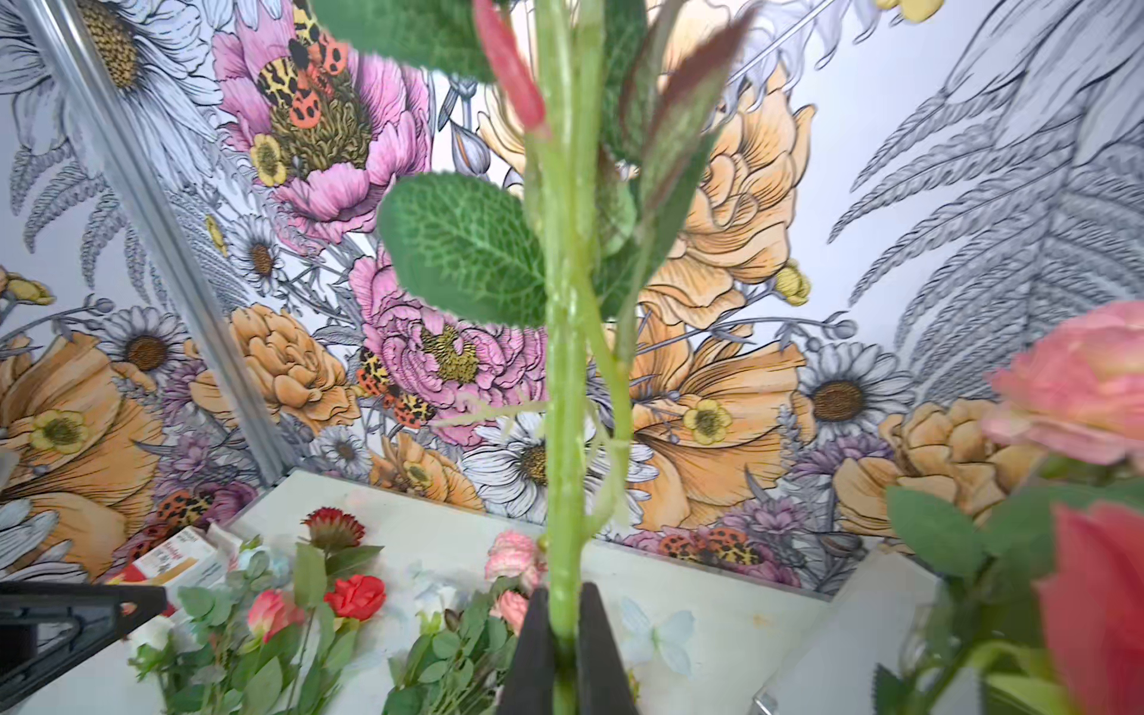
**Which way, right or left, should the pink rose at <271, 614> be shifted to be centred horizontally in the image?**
right

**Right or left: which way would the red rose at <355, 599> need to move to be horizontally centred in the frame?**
right

